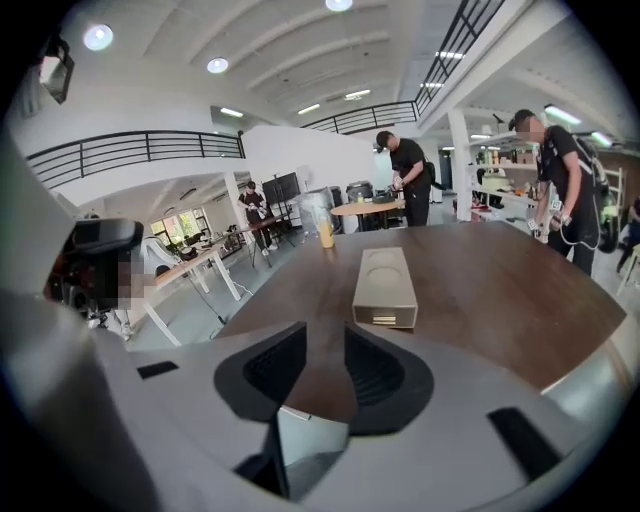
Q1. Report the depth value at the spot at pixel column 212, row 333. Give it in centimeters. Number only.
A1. 128

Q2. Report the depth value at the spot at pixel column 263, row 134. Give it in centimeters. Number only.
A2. 375

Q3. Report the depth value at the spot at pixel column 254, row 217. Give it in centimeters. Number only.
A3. 300

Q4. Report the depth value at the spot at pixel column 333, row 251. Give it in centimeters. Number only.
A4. 68

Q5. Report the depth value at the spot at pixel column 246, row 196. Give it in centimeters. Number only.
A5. 289

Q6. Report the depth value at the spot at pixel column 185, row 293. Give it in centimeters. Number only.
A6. 238

